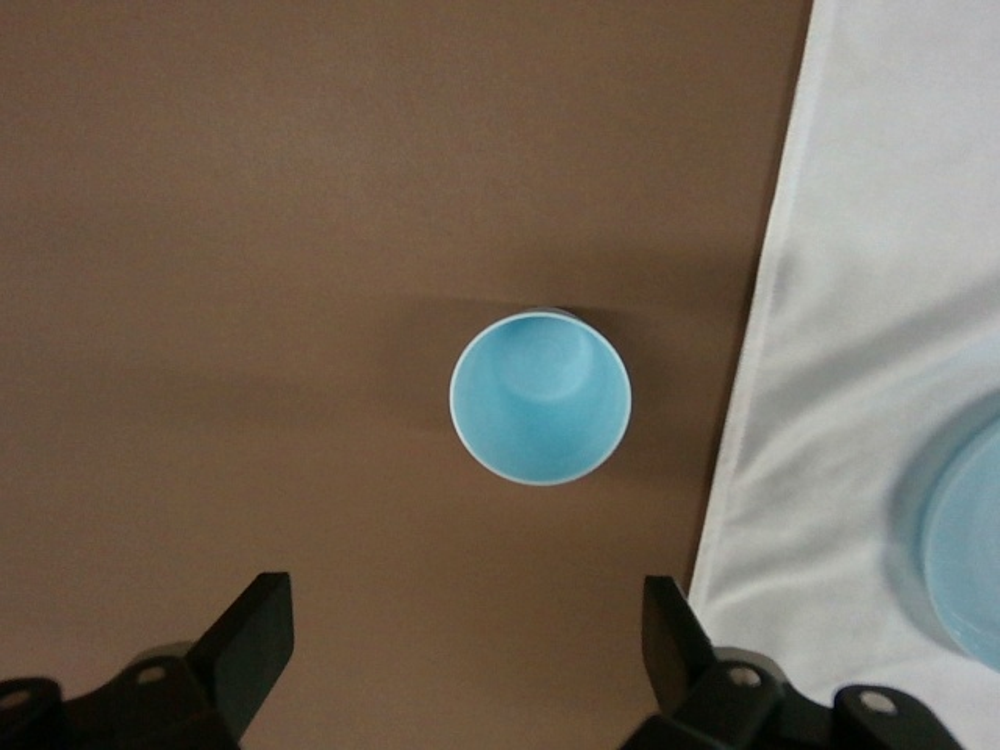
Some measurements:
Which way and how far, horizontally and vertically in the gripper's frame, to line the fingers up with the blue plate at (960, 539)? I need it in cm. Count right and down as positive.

(26.7, 4.2)

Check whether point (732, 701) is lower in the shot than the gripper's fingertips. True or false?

True.

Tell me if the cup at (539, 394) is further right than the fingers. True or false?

True.

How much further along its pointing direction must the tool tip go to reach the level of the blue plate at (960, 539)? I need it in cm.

17.2

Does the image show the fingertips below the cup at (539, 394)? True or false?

True.

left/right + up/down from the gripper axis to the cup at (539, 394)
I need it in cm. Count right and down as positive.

(2.9, -4.0)

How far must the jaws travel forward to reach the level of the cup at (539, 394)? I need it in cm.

17.7

